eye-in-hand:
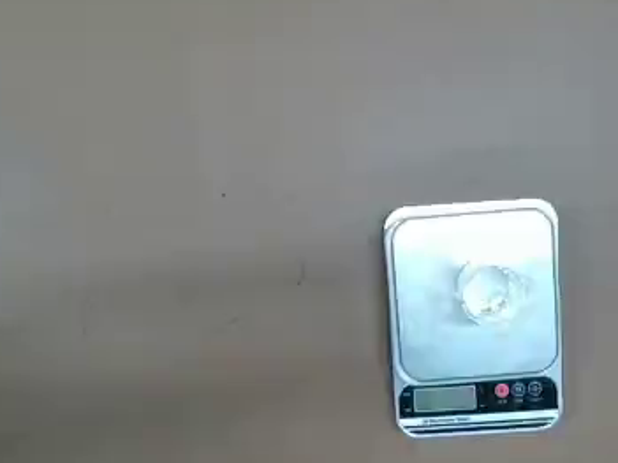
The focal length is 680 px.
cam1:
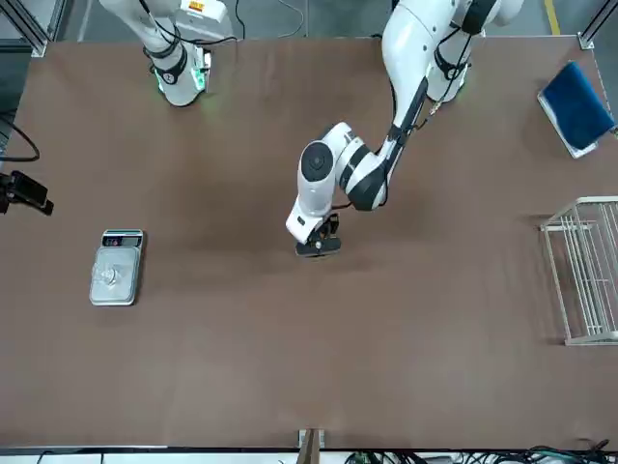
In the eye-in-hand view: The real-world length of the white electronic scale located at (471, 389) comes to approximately 7.9 inches.
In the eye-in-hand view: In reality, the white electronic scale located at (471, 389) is 5.5 inches wide.
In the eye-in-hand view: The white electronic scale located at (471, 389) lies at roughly 23.2 inches from the camera.
